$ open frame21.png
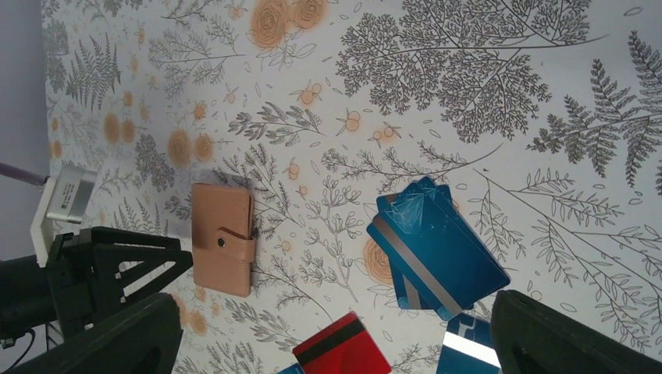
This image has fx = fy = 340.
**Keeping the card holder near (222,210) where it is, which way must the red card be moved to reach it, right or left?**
Left

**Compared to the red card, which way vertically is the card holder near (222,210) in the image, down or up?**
Up

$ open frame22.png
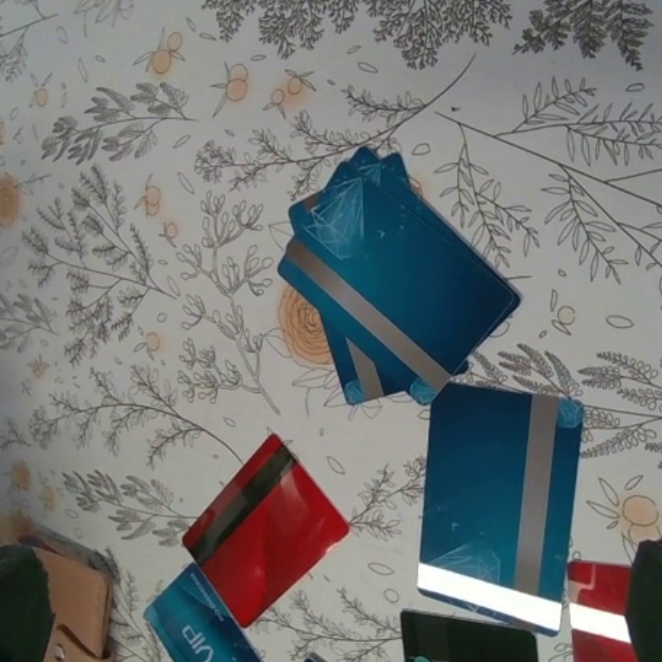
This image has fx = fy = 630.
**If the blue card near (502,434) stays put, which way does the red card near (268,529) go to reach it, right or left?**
Right

